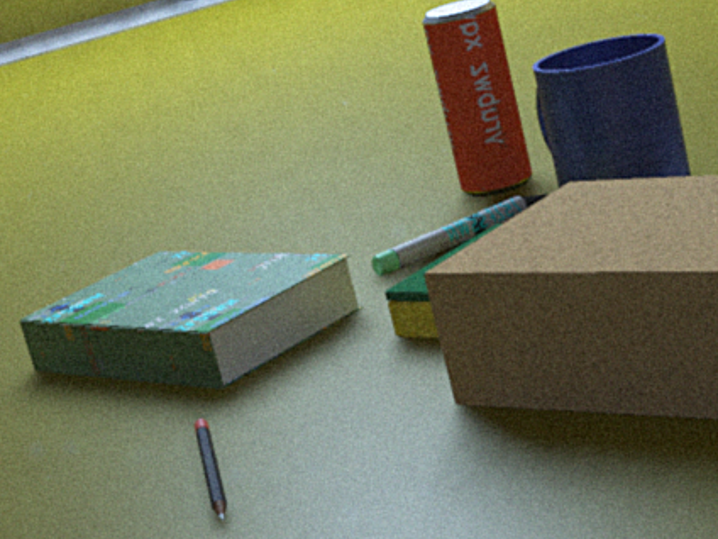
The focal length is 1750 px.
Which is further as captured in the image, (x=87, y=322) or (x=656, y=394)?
(x=87, y=322)

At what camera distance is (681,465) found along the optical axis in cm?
75.6

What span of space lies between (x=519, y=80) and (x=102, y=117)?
0.593 metres

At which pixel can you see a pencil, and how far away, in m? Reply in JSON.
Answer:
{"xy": [210, 468], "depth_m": 0.863}

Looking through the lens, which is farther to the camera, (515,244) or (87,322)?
(87,322)

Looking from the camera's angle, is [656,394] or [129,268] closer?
[656,394]

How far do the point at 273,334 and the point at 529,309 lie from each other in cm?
23.4

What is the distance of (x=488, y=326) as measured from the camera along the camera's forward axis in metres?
0.853

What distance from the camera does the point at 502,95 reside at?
124.5cm

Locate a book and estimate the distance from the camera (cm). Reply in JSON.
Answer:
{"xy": [192, 317], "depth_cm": 102.1}

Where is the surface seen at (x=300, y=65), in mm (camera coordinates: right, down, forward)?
(-68, -237, 2041)

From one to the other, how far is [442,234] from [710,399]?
0.385 metres

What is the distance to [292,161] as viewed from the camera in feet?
5.054

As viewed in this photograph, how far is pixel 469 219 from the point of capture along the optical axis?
3.823 feet

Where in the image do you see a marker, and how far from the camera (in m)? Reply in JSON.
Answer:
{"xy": [451, 234], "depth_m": 1.155}

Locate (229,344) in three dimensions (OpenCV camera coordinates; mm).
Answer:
(-74, 43, 1002)

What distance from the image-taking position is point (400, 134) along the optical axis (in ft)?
5.047

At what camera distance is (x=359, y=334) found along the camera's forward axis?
3.384 feet

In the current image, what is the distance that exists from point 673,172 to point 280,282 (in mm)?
261

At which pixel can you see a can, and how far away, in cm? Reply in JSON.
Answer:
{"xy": [478, 97], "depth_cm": 123.9}

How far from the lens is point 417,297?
38.79 inches
